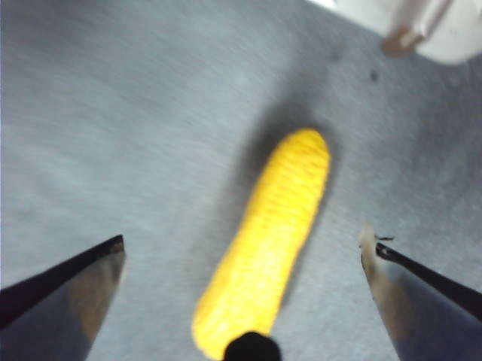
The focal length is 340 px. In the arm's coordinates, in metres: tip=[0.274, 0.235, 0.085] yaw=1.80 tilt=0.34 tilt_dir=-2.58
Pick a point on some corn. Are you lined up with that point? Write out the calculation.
Corn: at (239, 302)
Spot straight below the gripper: (256, 224)
Offset right in the picture ≈ -0.007 m
Offset up in the picture ≈ -0.040 m
Picture right, in the arm's axes = (cos(yaw), sin(yaw)) = (cos(1.80), sin(1.80)) = (-0.227, 0.974)
Picture up, in the arm's axes = (-sin(yaw), cos(yaw)) = (-0.974, -0.227)
Move = offset right × picture right + offset up × picture up = -0.007 × (-0.227, 0.974) + (-0.040) × (-0.974, -0.227) = (0.041, 0.002) m
Target = tip + move = (0.274, 0.235) + (0.041, 0.002) = (0.315, 0.237) m
Distance to move = √(0.041² + 0.002²) = 0.041 m
Lined up (within 0.02 m)? 0.041 ≥ 0.02, so no
